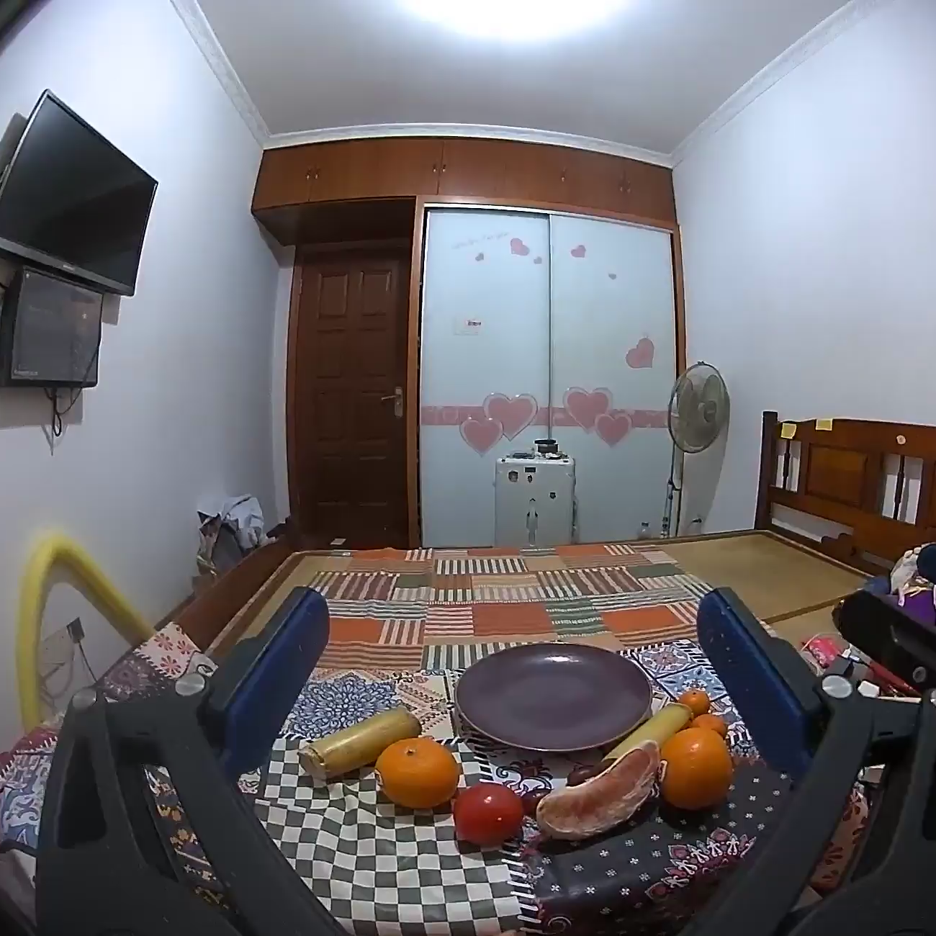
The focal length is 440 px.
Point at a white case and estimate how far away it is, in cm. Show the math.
Location: (534, 497)
Edge pixels: (495, 500), (574, 500)
Apparent size = 574 - 495 = 79 px
Actual size ≈ 36.1 cm
Depth = focal length · actual size / apparent size = 440 · 36.1 / 79 = 201.1 cm
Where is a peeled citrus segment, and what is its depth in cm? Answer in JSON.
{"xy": [598, 791], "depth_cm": 24.5}
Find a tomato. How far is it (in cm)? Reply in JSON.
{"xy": [487, 811], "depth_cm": 22.7}
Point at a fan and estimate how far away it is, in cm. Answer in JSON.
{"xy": [697, 411], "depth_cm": 193.3}
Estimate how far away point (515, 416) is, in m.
2.361
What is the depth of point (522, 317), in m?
2.311
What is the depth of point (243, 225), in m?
1.893
